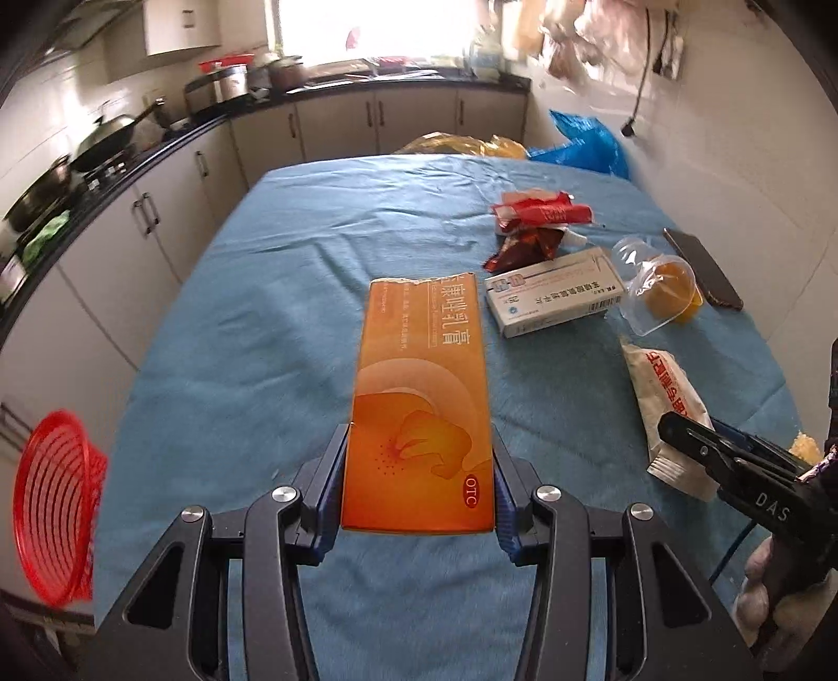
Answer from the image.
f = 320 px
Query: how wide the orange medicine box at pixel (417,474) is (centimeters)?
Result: Approximately 4.4 centimeters.
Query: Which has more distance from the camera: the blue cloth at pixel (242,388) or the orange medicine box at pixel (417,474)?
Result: I think the blue cloth.
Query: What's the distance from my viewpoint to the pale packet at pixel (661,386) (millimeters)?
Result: Around 167 millimeters.
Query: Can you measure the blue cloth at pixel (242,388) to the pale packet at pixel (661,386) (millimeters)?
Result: The distance is about 284 millimeters.
